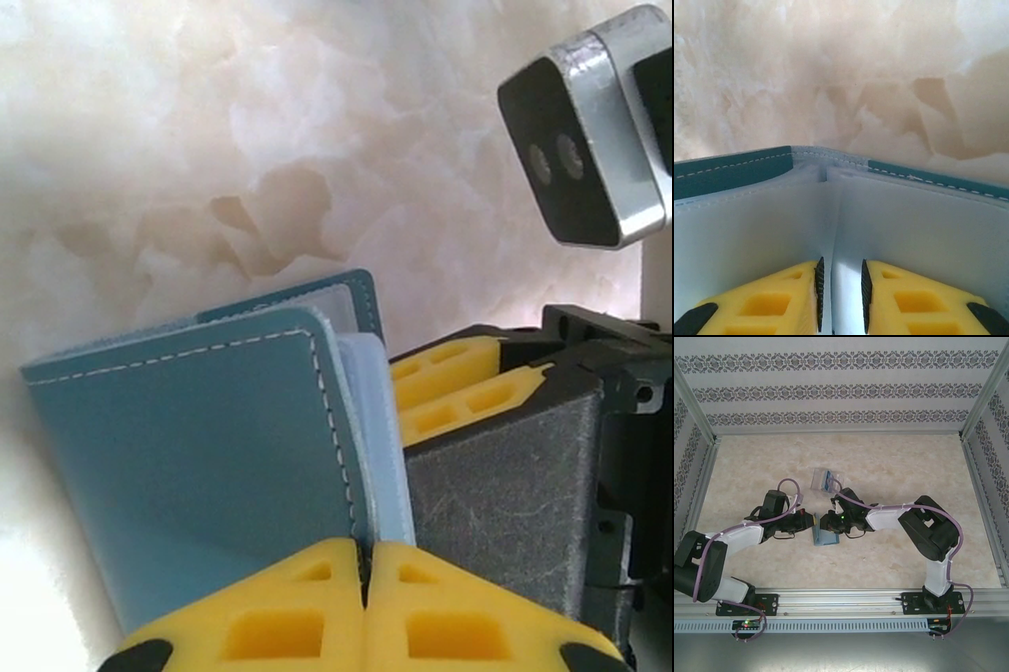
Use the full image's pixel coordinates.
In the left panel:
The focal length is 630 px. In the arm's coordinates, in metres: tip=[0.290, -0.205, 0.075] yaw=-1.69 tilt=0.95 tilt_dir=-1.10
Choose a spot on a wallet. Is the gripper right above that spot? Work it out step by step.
Wallet: pixel (196, 454)
Spot straight below the gripper: (145, 508)
Offset right in the image ≈ -0.015 m, after correcting for the viewing angle (in raw pixels, the point is right of the landing spot)
Offset up in the image ≈ 0.017 m
Image right, in the arm's axes = (cos(yaw), sin(yaw)) = (cos(-1.69), sin(-1.69)) = (-0.119, -0.993)
Image up, in the arm's axes = (-sin(yaw), cos(yaw)) = (0.993, -0.119)
Move = offset right × image right + offset up × image up = -0.015 × (-0.119, -0.993) + 0.017 × (0.993, -0.119) = (0.019, 0.013) m
Goal = tip + move = (0.290, -0.205) + (0.019, 0.013) = (0.309, -0.192) m
Length of the move = √(0.019² + 0.013²) = 0.023 m
Lined up (within 0.02 m)? 0.023 ≥ 0.02, so no
